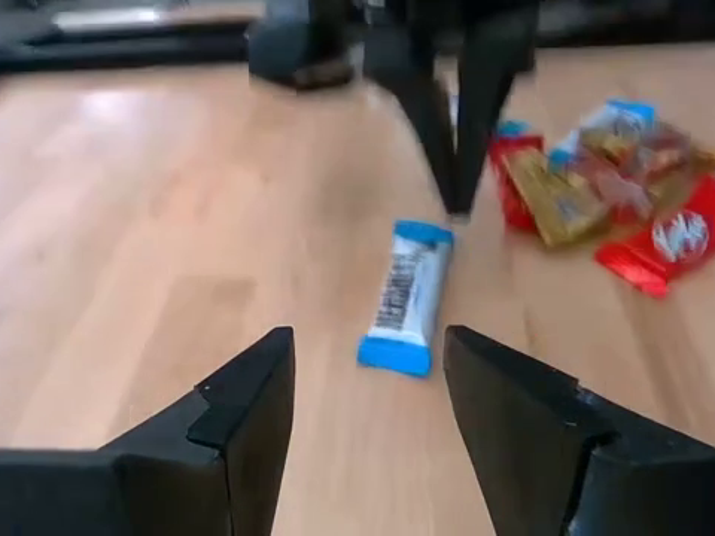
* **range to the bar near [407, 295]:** 237 mm
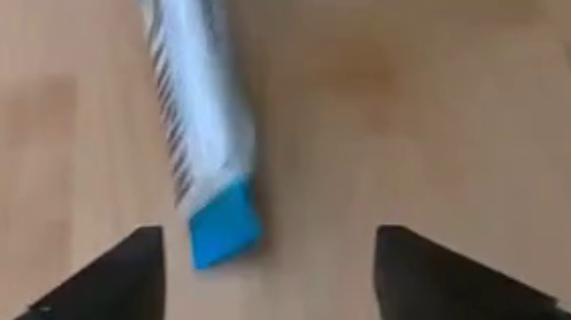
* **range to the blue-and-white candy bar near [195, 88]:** 158 mm
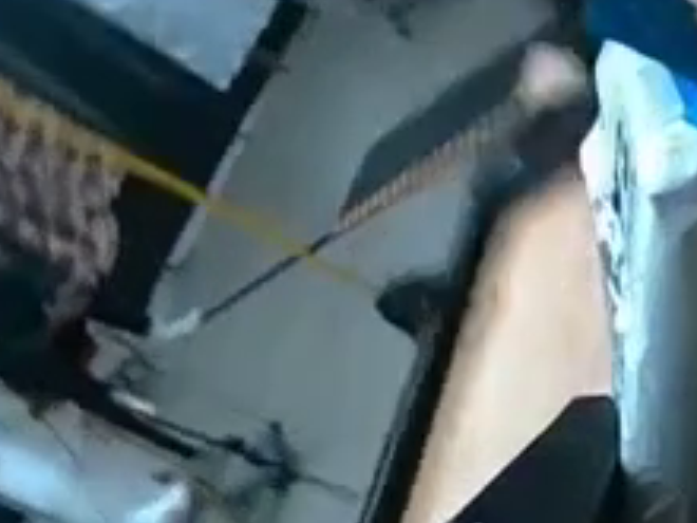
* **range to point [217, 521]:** 3233 mm
